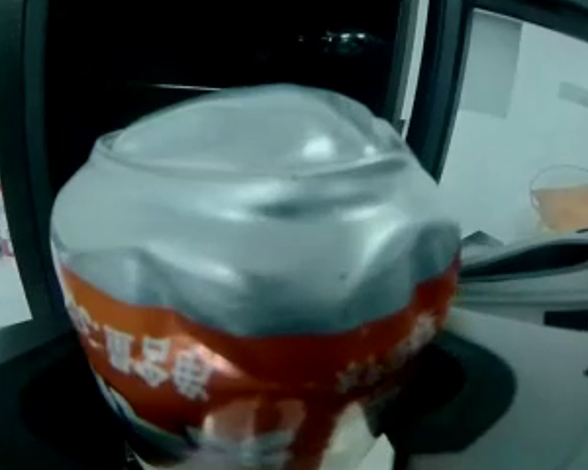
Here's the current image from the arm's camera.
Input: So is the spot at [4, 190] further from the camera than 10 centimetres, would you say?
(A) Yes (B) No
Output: (A)
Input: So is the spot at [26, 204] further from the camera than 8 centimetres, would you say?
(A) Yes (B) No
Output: (A)
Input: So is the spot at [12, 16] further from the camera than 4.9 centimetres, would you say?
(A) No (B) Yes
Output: (B)
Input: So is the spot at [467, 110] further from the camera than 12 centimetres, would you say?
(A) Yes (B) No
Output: (A)
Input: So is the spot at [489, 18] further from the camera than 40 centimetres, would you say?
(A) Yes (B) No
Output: (B)
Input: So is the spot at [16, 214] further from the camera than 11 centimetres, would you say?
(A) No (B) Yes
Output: (B)
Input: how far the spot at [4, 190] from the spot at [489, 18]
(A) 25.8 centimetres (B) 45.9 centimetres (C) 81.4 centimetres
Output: (B)
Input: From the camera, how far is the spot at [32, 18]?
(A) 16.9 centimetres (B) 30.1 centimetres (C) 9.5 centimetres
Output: (C)
